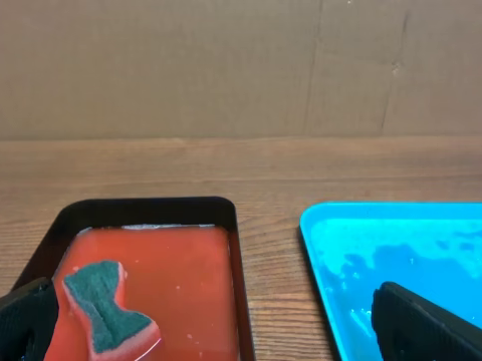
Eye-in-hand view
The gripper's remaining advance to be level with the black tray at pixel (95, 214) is 24.1 centimeters.
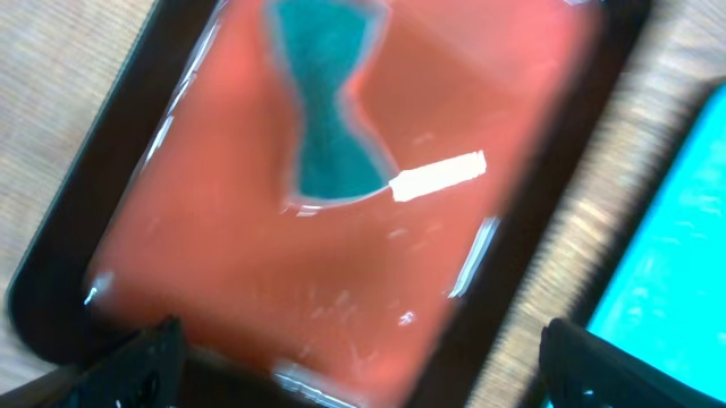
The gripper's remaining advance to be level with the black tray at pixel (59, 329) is 4.0 centimeters.
